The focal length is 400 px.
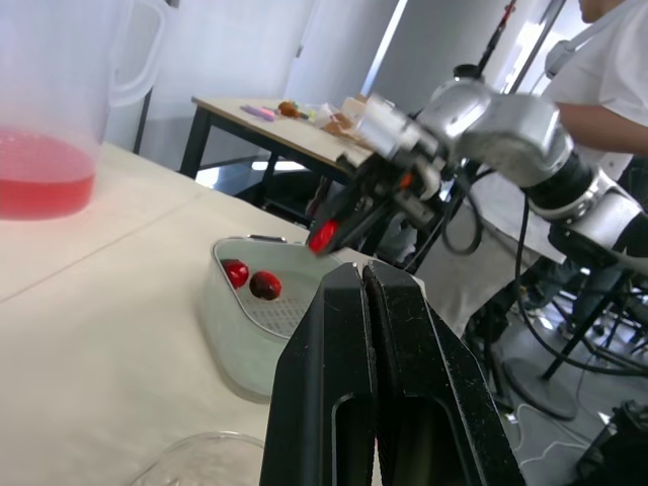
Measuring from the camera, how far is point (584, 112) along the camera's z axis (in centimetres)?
78.0

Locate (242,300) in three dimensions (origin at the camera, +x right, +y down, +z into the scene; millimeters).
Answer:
(-80, 55, 389)

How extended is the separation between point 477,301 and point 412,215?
2.367 ft

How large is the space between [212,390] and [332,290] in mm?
280

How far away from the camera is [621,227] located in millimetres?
337

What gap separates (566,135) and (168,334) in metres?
0.376

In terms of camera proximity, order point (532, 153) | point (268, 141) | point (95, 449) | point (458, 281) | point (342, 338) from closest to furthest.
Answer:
point (342, 338)
point (95, 449)
point (532, 153)
point (458, 281)
point (268, 141)

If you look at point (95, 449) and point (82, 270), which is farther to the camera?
point (82, 270)

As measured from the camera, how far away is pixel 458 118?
1.056 feet

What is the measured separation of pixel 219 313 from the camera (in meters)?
0.329

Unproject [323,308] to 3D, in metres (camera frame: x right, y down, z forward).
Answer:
(0.000, 0.011, 0.070)

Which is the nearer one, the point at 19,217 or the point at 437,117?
the point at 437,117

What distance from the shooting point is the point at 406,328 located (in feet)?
0.214

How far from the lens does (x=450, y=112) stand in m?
0.323

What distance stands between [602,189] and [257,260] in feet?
1.078

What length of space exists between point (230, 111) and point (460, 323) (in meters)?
0.916

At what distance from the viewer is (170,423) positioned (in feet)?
0.911

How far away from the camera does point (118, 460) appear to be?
244 mm

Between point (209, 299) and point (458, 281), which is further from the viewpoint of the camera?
point (458, 281)

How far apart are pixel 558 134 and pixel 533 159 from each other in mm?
28

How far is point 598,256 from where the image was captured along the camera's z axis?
1.161ft

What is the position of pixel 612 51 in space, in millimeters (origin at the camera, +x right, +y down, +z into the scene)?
(568, -382, 780)

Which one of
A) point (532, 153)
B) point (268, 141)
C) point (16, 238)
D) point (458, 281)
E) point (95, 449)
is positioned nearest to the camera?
point (95, 449)
